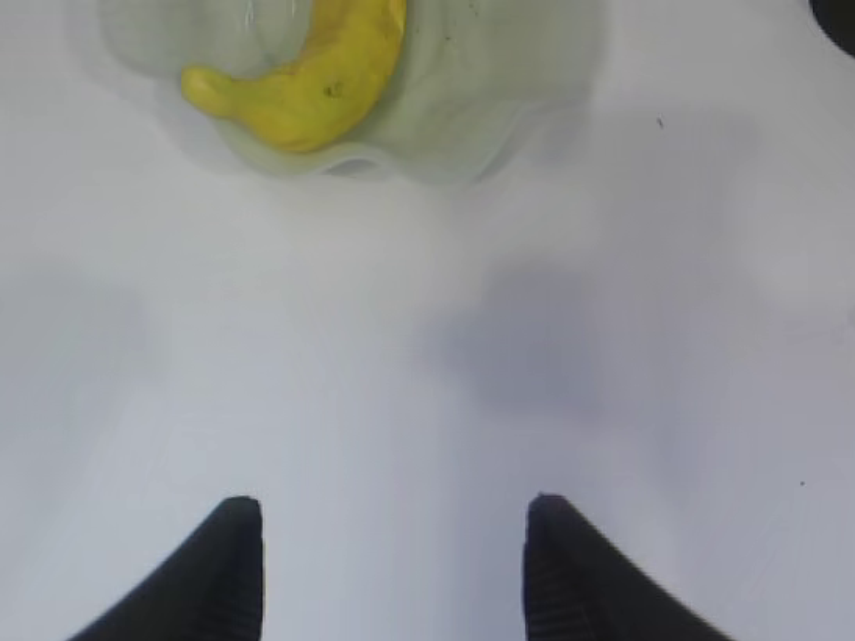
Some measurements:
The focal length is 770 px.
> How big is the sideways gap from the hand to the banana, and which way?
left: 1.2 inches
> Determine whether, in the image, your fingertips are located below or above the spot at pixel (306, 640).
above
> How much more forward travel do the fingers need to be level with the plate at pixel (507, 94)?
~11.1 inches
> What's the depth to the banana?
~11.9 inches
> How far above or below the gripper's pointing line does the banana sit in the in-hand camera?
up: 2.6 inches
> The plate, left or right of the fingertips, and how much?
right: 2.2 inches
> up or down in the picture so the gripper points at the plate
up
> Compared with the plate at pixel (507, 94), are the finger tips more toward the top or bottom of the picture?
bottom
